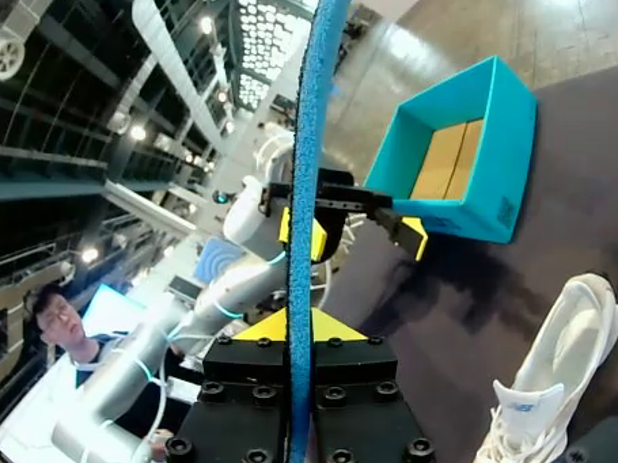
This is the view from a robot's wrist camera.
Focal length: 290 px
Question: Given 3.7 centimeters, is the insole near (317, 117) nearer the camera than that? (yes/no)
Answer: No

Question: What's the distance to the point at (197, 80) from the camera position? Answer in cm.
Answer: The depth is 716 centimeters.

Question: Now determine: the point at (113, 103) or the point at (289, 382), which is farther from the camera?
Answer: The point at (113, 103), it's more distant.

Question: From the camera, how far is the point at (304, 382)? Answer in cm.
Answer: About 8 centimeters from the camera.

